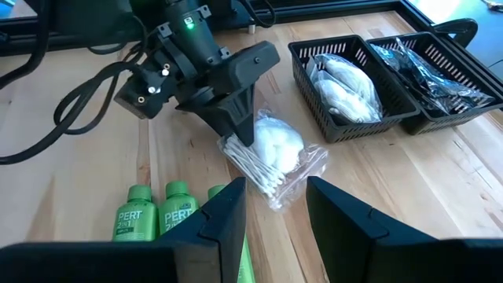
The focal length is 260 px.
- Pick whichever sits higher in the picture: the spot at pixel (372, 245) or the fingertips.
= the fingertips
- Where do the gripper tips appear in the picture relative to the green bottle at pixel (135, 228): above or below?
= above
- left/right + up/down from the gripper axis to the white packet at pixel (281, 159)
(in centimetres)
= 1.7 to the right, 6.6 down
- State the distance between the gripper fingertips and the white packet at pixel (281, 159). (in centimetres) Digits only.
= 18.4
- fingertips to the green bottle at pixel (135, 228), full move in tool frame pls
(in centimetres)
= 12.1 to the left, 9.9 down, 9.2 forward
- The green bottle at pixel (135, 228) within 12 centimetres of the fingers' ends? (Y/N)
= N
